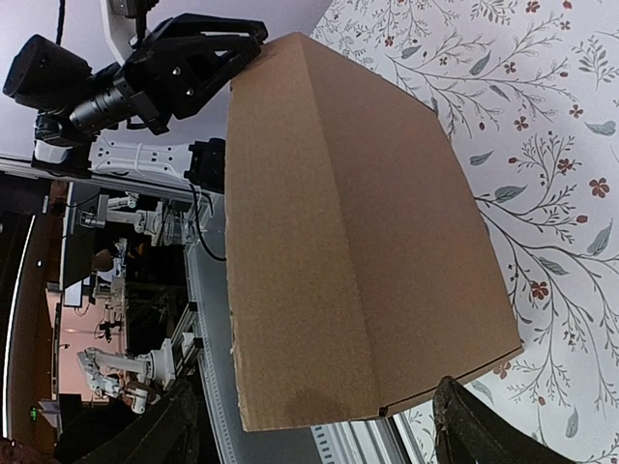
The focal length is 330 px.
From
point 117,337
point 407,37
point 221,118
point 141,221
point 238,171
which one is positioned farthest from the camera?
point 117,337

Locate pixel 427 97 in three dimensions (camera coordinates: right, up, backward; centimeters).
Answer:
(13.2, 15.1, -33.8)

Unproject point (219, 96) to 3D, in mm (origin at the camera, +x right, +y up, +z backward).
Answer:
(-210, 307, -695)

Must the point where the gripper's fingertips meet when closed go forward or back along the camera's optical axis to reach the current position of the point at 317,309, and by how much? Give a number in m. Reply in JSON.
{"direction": "forward", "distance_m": 0.047}

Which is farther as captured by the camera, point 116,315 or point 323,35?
point 116,315

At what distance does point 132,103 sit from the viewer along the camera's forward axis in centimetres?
21.3

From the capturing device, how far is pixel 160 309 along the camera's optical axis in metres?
3.516

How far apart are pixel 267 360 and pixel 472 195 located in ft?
0.782

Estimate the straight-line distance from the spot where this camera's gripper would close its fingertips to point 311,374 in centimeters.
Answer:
3.7

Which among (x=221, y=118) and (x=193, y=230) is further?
(x=193, y=230)

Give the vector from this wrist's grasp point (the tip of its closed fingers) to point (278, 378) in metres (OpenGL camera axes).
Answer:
(-0.015, -0.011, -0.038)

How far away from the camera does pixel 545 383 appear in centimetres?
19.9

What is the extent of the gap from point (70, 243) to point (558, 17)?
3.721 ft

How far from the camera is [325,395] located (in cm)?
12.4

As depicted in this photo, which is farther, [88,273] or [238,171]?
[88,273]

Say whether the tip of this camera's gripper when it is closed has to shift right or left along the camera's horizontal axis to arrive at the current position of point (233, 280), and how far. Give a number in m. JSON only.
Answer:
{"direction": "left", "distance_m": 0.038}

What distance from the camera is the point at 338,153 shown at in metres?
0.174

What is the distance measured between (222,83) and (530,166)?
0.860 ft

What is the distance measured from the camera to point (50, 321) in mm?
2972

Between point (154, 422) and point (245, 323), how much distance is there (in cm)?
7.9

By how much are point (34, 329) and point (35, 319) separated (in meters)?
0.122

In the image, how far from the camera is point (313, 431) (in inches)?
16.12

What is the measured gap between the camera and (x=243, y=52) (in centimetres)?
21.1

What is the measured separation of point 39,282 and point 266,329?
15.174 ft

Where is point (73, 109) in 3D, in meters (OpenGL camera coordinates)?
(-0.228, 0.116, -0.245)

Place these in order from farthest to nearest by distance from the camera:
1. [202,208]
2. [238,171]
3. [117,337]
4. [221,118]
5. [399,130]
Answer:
1. [117,337]
2. [202,208]
3. [221,118]
4. [399,130]
5. [238,171]

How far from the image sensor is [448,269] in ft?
0.641
